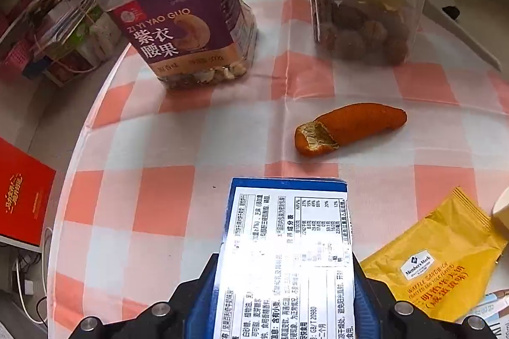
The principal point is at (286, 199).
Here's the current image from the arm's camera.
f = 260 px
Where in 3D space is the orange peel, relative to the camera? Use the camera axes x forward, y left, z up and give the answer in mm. [166, -47, 48]
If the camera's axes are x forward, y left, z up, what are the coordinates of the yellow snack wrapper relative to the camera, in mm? [137, -95, -41]
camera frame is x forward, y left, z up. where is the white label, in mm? [109, -2, -17]
